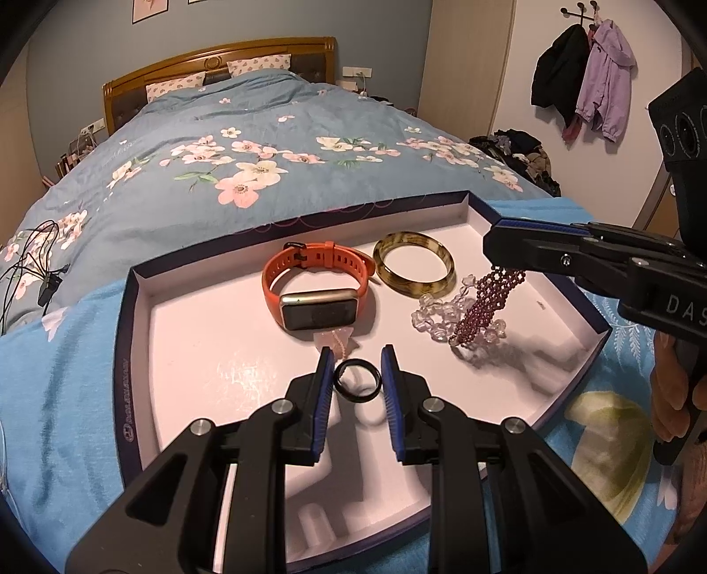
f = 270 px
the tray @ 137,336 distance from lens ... 12.6 centimetres
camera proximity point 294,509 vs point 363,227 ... point 294,509
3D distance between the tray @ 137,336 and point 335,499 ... 14.5 centimetres
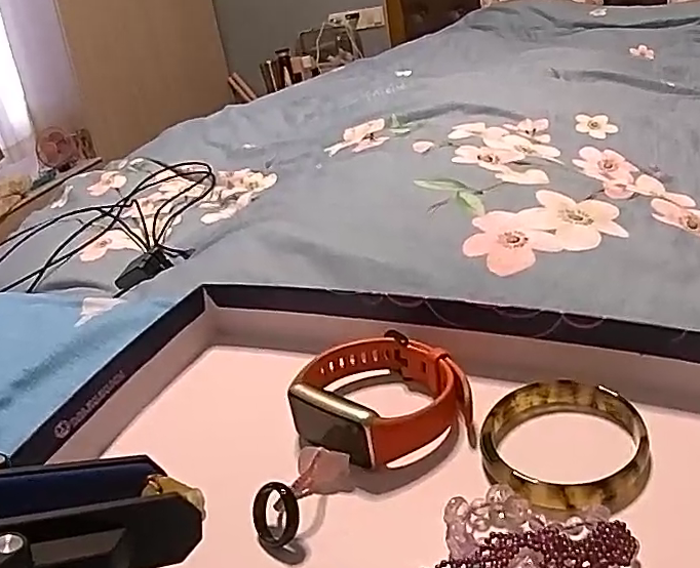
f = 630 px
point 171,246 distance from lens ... 80.9 centimetres
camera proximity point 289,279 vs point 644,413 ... point 644,413
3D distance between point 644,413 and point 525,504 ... 7.4 centimetres
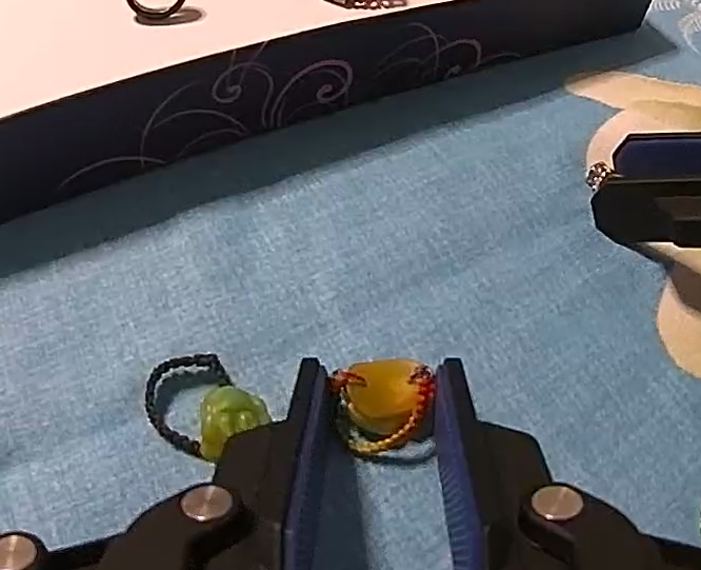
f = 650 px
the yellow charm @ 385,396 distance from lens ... 12.6 centimetres
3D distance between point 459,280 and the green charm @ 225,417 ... 6.6 centimetres
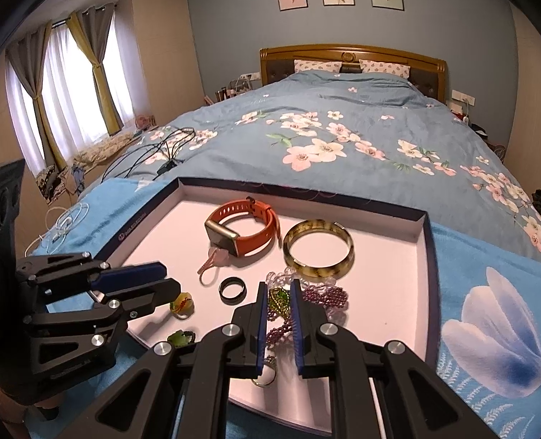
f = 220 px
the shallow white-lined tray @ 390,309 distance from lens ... 13.7 centimetres
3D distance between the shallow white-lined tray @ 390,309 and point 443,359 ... 6.2 centimetres
